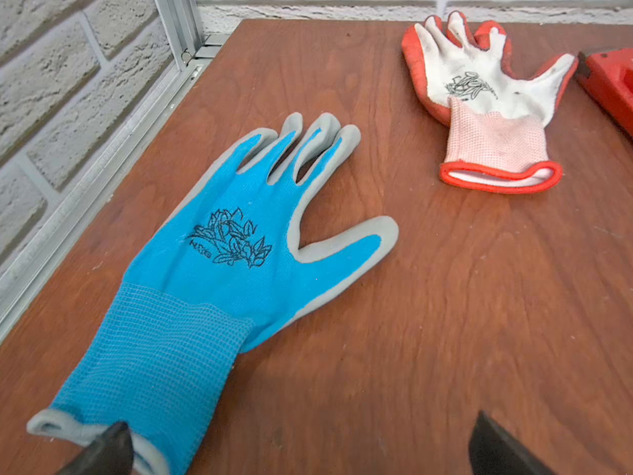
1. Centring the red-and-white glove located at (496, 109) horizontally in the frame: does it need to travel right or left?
left
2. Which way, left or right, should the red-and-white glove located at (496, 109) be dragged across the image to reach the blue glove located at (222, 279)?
left
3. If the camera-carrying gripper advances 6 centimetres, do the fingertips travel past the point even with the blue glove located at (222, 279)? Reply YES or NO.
NO
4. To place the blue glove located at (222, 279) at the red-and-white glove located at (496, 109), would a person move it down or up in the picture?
up
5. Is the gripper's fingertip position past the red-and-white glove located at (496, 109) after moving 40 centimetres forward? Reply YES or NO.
YES
